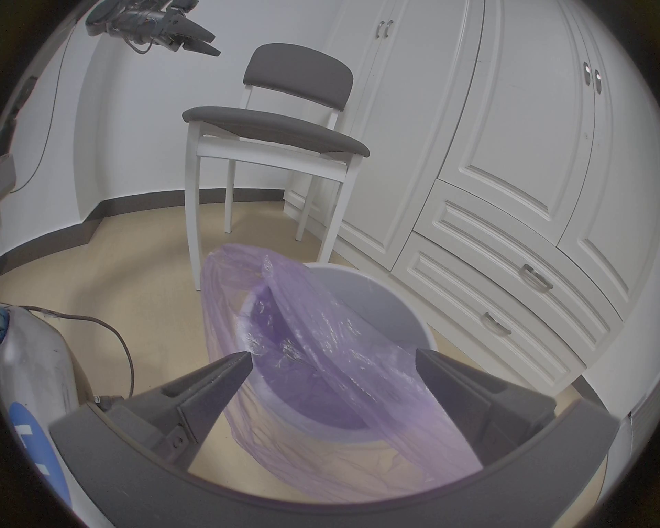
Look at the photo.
[request] How far from the camera would you say the spot at pixel (206, 233) is?
1) 13 inches 2) 26 inches
[reply] 2
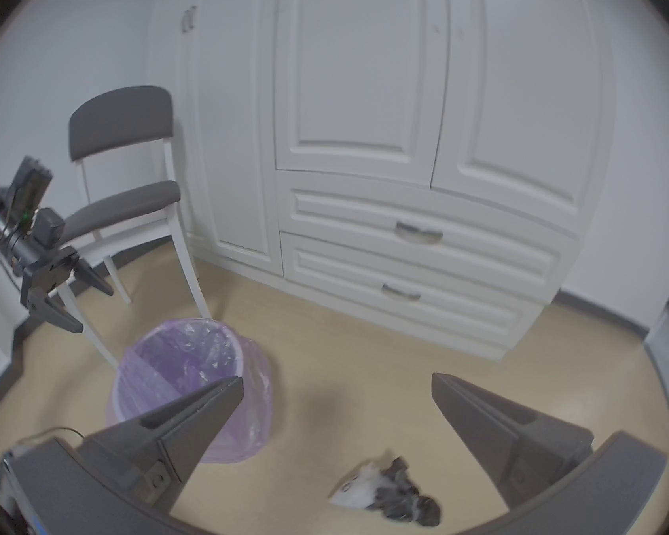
[request] How far from the camera would you say the spot at pixel (492, 238) is?
1) 15 inches 2) 8 inches 3) 29 inches
[reply] 1
